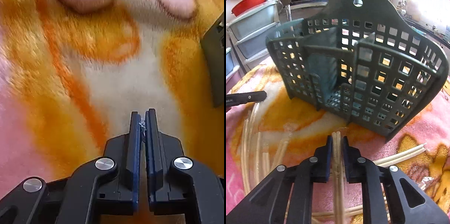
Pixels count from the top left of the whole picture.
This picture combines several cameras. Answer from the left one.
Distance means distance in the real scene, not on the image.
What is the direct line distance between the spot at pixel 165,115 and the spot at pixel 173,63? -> 42 mm.
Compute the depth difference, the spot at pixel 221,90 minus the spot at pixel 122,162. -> 61 mm.
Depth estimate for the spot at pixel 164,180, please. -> 79 mm.
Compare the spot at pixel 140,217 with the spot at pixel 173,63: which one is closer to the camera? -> The spot at pixel 140,217.
